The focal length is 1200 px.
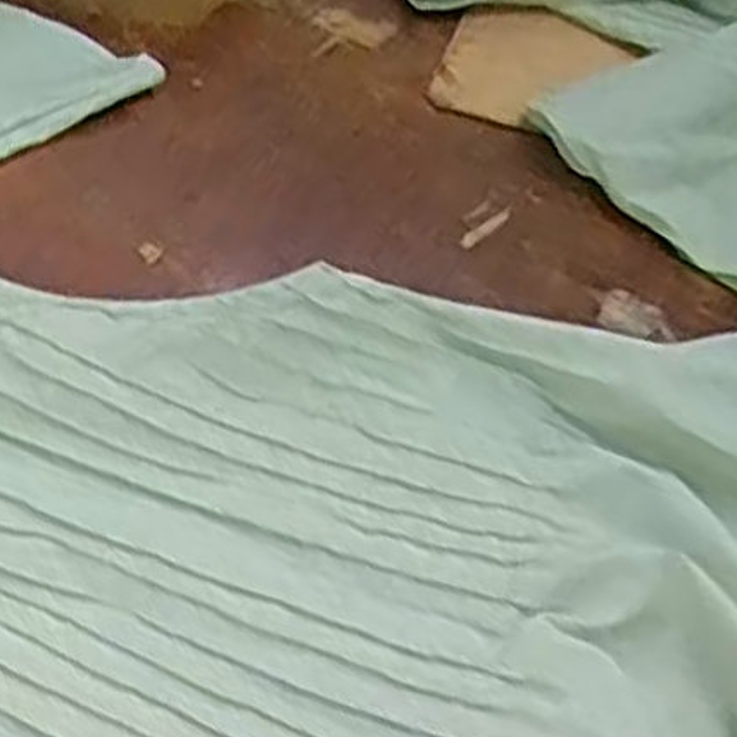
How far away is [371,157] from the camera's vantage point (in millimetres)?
643

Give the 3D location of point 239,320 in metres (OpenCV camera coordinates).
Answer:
(-0.052, -0.020, 0.480)

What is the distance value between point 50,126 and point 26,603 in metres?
0.27

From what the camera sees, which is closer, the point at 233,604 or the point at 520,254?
the point at 233,604

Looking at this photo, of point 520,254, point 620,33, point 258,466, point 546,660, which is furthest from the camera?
point 620,33

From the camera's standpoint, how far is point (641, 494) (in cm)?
46.4

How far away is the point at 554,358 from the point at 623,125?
0.20 m

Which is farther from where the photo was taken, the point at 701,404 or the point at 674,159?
the point at 674,159

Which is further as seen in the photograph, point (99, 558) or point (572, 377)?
point (572, 377)

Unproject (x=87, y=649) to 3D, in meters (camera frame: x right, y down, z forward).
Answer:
(-0.094, 0.094, 0.402)

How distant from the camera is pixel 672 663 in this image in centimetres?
41.8

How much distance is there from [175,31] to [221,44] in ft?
0.09

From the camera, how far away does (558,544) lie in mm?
449

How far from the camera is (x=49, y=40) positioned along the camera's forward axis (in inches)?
25.43

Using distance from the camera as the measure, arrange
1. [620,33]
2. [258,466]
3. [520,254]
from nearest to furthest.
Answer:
[258,466]
[520,254]
[620,33]

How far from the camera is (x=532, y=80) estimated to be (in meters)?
0.70

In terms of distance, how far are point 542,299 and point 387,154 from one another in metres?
0.12

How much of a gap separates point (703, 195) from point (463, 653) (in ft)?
1.00

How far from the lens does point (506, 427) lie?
48.4 centimetres

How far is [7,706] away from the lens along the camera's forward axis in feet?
1.25

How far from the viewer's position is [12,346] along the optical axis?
46.9 centimetres

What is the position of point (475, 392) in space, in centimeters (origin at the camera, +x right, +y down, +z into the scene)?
(4.2, 0.9, 49.1)

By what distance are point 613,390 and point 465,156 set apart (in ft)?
0.67
